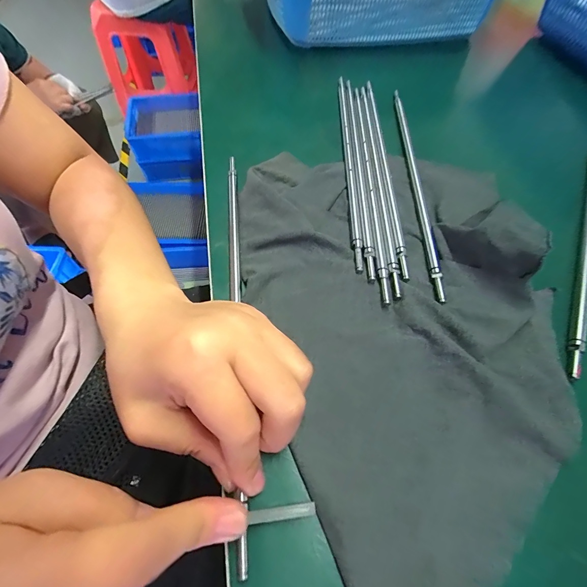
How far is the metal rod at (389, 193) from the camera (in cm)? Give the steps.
Endpoints: (365, 84), (406, 280)
Real size ≈ 18.1 cm
Size in the image = √((406 - 365)² + (280 - 84)²) = 200 px
Focal length ≈ 300 px
Depth = focal length × real size / size in the image = 300 × 18.1 / 200 = 27.1 cm
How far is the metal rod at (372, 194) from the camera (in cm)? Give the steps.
Endpoints: (365, 84), (385, 306)
Real size ≈ 19.8 cm
Size in the image = √((385 - 365)² + (306 - 84)²) = 223 px
Depth = focal length × real size / size in the image = 300 × 19.8 / 223 = 26.6 cm
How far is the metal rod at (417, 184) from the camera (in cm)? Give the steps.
Endpoints: (397, 90), (442, 303)
Real size ≈ 19.4 cm
Size in the image = √((442 - 397)² + (303 - 90)²) = 218 px
Depth = focal length × real size / size in the image = 300 × 19.4 / 218 = 26.7 cm
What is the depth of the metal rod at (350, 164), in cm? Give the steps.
Endpoints: (341, 78), (359, 273)
Real size ≈ 18.4 cm
Size in the image = √((359 - 341)² + (273 - 78)²) = 196 px
Depth = focal length × real size / size in the image = 300 × 18.4 / 196 = 28.2 cm
